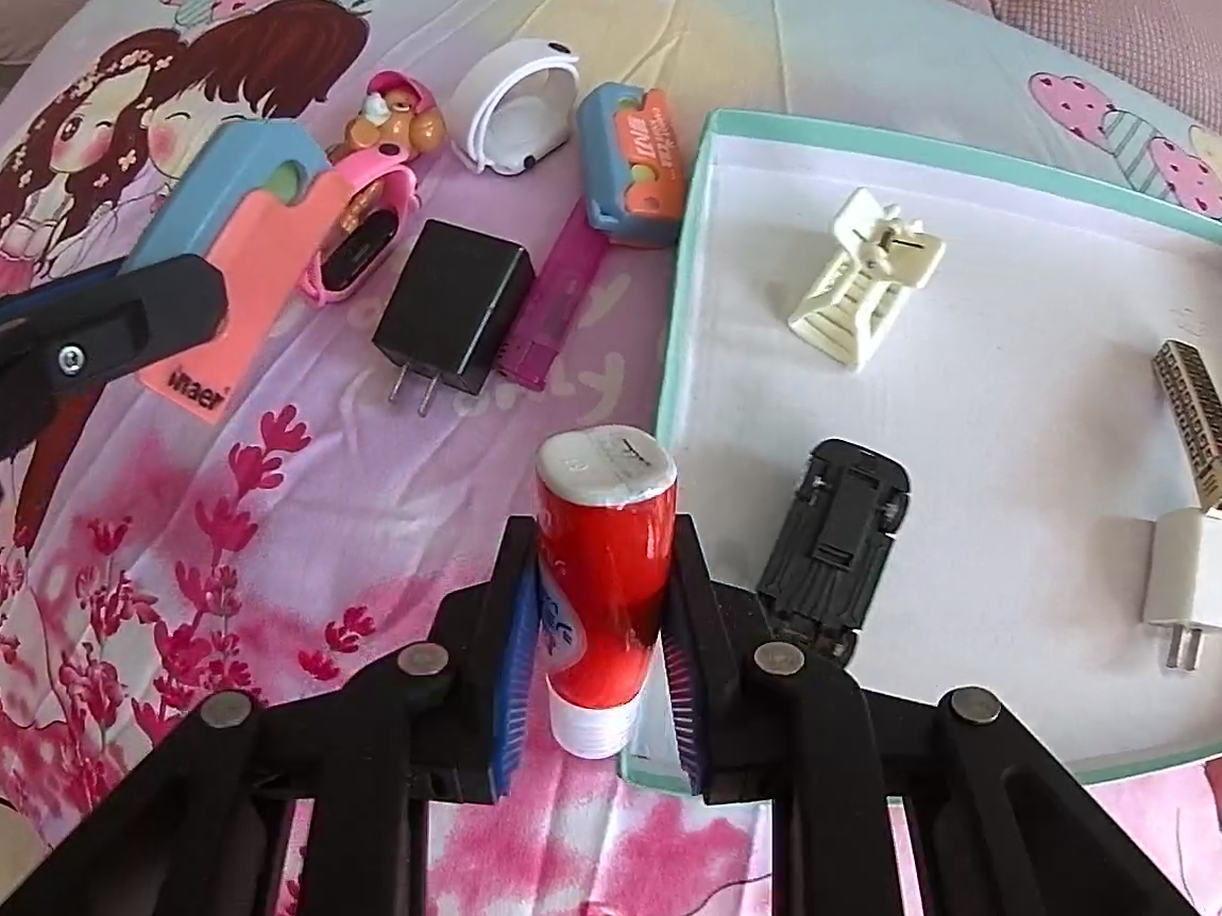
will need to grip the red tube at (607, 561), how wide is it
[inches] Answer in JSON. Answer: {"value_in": 0.8}
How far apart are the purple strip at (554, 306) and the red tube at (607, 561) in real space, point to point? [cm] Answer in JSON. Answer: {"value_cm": 15.0}
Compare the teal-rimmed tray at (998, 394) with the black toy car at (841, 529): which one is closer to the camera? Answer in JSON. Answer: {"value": "black toy car"}
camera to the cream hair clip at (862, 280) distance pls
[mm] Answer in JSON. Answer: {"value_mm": 194}
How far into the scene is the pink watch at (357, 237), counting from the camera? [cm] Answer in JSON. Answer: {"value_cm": 25.2}
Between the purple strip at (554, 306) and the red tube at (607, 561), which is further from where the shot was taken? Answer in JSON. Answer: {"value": "purple strip"}
